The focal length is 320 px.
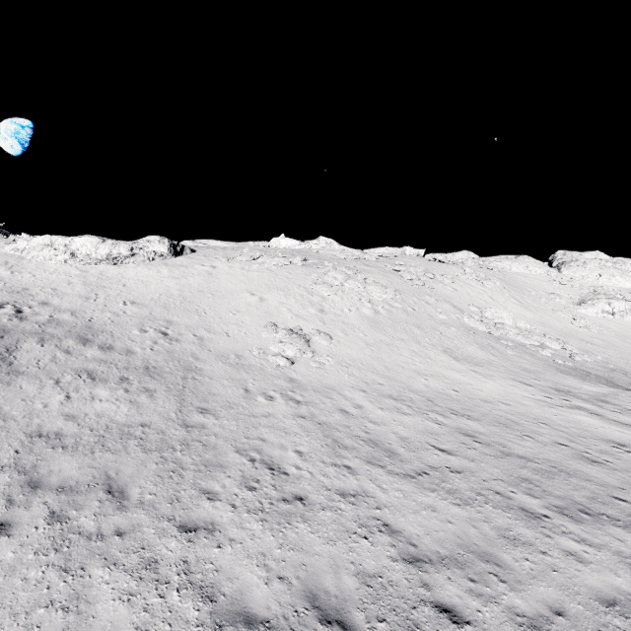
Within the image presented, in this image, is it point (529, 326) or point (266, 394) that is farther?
point (529, 326)

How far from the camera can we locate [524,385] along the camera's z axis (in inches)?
736

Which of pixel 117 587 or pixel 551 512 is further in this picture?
pixel 551 512

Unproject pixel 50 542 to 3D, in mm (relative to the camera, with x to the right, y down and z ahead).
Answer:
(-5356, 4598, 6383)

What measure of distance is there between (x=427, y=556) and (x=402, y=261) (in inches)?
1475

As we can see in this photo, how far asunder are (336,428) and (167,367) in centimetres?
820

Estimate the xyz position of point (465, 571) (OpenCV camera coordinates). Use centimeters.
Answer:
(337, 573, 707)

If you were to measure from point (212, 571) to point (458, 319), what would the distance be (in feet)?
84.3

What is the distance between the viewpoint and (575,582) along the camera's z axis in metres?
7.12

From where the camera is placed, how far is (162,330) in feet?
58.6

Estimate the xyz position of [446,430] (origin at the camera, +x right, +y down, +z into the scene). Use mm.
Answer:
(5399, 4747, 13039)

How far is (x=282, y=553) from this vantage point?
6.90 metres

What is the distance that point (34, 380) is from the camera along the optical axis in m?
11.7

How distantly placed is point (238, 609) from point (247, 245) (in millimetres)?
43521

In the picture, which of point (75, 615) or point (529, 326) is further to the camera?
point (529, 326)

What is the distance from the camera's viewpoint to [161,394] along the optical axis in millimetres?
12375

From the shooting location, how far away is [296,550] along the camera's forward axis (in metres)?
7.01

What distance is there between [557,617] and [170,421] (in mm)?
11176

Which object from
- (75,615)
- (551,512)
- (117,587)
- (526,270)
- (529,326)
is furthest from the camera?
(526,270)

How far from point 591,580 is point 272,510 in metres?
7.51

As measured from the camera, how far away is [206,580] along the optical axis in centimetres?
615

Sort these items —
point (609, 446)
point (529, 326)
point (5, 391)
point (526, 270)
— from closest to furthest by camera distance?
1. point (5, 391)
2. point (609, 446)
3. point (529, 326)
4. point (526, 270)

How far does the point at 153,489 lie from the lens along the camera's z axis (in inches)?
317
